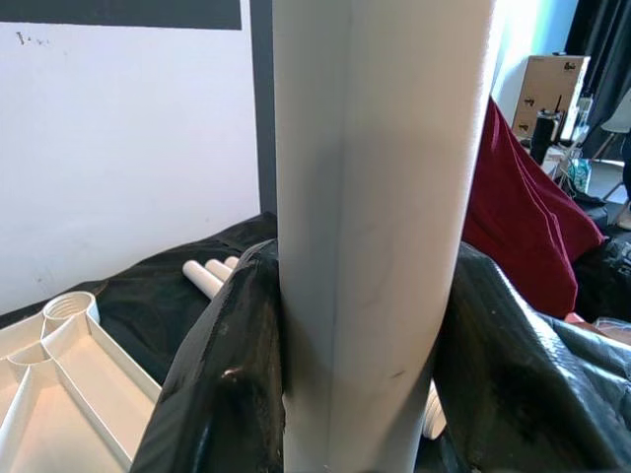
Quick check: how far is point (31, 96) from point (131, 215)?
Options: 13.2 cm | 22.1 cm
22.1 cm
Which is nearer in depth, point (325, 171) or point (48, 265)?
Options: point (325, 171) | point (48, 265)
point (325, 171)
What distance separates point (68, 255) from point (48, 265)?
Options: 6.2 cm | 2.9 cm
2.9 cm
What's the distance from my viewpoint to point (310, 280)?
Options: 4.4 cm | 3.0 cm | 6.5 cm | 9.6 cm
6.5 cm
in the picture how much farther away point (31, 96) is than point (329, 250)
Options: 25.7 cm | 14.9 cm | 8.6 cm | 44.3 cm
44.3 cm
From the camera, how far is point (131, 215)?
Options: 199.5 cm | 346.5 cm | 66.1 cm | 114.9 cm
66.1 cm
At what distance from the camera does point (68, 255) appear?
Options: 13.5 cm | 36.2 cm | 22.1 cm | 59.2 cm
59.2 cm
